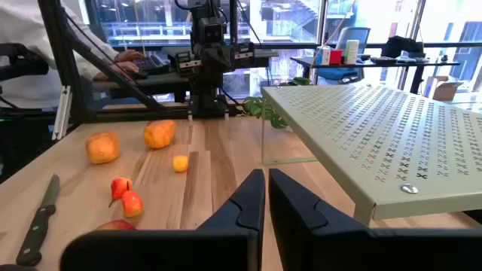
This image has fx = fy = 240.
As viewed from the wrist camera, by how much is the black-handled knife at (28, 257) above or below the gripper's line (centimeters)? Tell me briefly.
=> You need 16.5 centimeters down.
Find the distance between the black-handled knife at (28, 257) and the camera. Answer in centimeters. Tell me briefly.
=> It's 26.9 centimeters away.
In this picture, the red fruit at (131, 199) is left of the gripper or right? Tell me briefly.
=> Easy: left.
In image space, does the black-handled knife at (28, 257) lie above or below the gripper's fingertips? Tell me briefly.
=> In the picture, the black-handled knife at (28, 257) is below the gripper's fingertips.
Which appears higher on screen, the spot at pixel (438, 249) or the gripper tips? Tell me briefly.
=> The gripper tips are higher in the image.
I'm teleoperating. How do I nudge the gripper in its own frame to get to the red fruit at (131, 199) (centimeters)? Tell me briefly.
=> Move 17.2 centimeters left, 14.7 centimeters down and 19.0 centimeters forward.
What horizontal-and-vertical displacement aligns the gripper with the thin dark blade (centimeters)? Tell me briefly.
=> Translate 31.5 centimeters left and 16.7 centimeters down.
